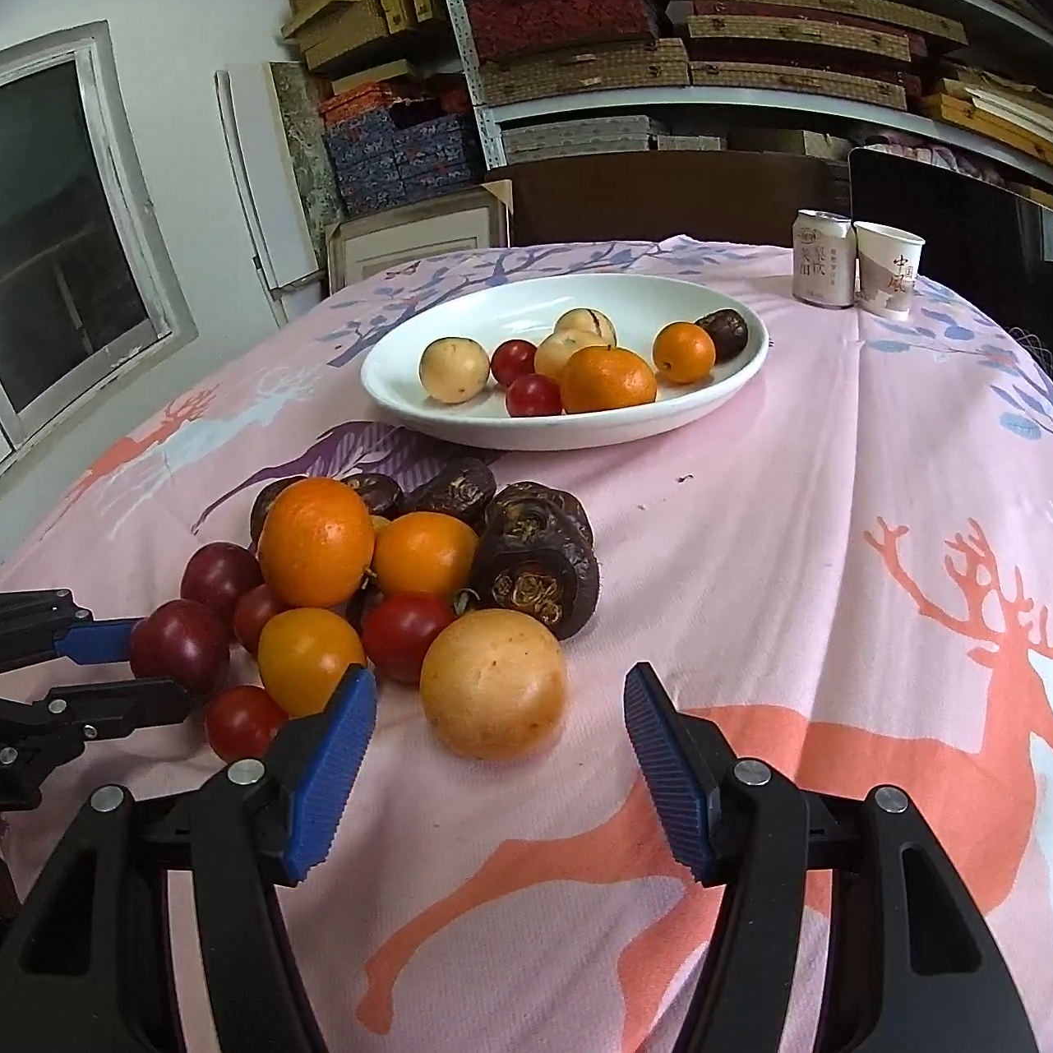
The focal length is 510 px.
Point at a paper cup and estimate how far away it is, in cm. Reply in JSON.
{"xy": [889, 253], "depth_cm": 28.8}
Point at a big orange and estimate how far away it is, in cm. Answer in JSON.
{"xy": [318, 535], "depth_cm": 15.3}
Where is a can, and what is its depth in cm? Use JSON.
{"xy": [820, 238], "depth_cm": 32.4}
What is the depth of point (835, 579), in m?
0.153
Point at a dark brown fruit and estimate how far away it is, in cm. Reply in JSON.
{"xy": [725, 327], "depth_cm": 26.5}
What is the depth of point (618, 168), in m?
0.966
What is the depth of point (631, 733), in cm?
11.1
